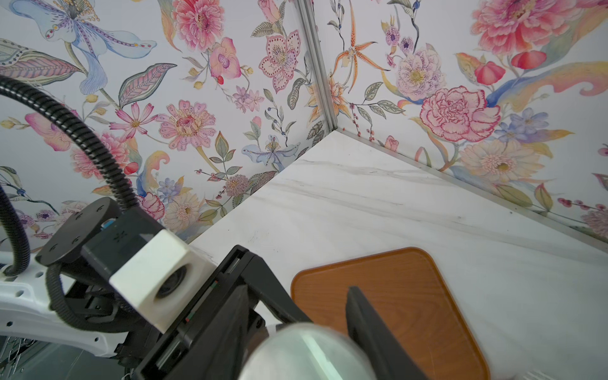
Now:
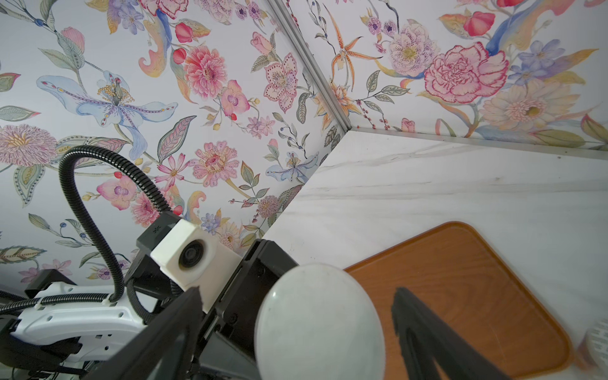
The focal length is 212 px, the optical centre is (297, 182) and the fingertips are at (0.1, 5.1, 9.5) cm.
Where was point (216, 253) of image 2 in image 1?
[200, 276]
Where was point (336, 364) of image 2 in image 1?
out of view
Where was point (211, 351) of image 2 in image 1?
out of view
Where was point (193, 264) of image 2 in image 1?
[168, 293]
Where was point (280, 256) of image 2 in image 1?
[266, 277]
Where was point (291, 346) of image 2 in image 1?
out of view
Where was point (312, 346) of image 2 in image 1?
out of view
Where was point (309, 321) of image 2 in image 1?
out of view
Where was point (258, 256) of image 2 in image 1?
[242, 273]
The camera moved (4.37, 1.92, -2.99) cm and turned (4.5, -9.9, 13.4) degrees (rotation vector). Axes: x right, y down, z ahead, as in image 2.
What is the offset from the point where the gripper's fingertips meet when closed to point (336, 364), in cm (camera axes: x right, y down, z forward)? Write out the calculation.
In image 1: out of view, so can't triangulate
Estimated depth ≈ 7.9 cm
Right of the camera ≈ 1.5 cm
Down from the camera ≈ 6.3 cm
From the fingertips = (right, down, depth) - fingertips = (1.5, 6.3, 7.9) - (0.1, 5.1, 9.5) = (1.4, 1.2, -1.6) cm
Between the fingers? yes
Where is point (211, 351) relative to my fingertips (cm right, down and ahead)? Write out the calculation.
In image 1: out of view, so can't triangulate
Estimated depth ≈ 15.1 cm
Right of the camera ≈ -6.1 cm
Down from the camera ≈ 11.2 cm
From the fingertips = (right, down, depth) - fingertips = (-6.1, 11.2, 15.1) - (0.1, 5.1, 9.5) = (-6.2, 6.1, 5.6) cm
Between the fingers? no
